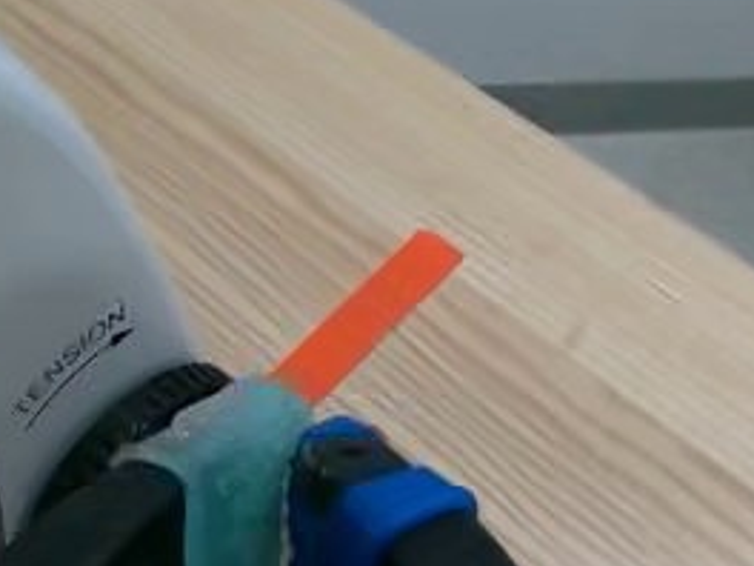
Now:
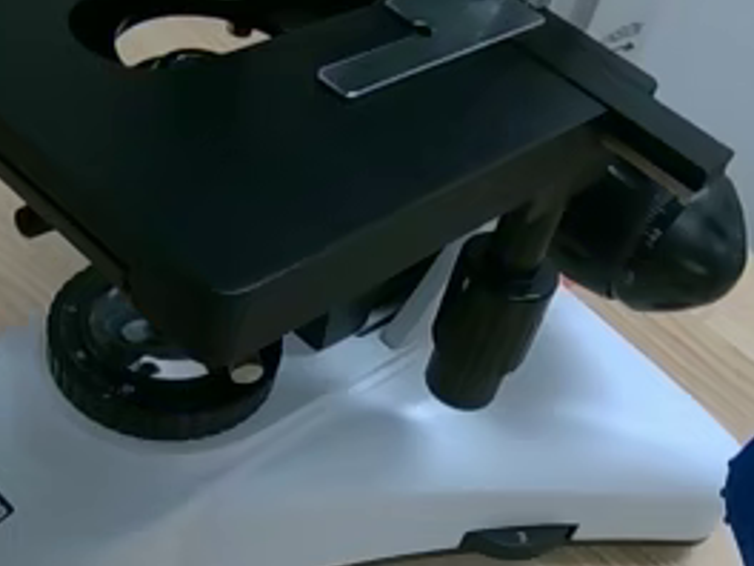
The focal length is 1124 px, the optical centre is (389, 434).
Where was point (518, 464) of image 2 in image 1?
out of view
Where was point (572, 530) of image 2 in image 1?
out of view
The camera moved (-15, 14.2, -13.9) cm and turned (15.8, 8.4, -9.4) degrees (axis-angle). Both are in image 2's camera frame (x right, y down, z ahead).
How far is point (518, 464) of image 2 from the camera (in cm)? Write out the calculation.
Same point in image 1: out of view, so can't triangulate
Depth ≈ 36.6 cm
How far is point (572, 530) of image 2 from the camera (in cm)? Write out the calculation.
Same point in image 1: out of view, so can't triangulate
Depth ≈ 39.6 cm
